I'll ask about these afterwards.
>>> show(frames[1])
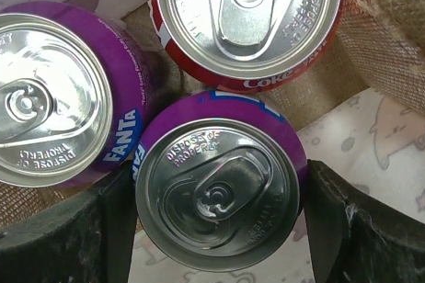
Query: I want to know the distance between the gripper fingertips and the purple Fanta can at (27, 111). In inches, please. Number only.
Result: 2.9
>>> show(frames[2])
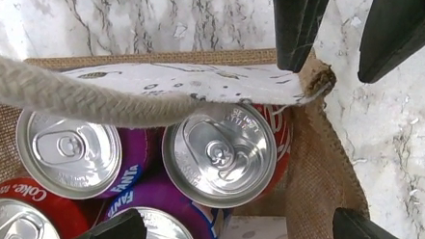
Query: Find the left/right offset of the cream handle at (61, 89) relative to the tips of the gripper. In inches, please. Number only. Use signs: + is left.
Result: 1.4
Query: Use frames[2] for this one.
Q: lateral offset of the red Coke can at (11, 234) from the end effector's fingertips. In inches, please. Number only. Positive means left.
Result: 4.8
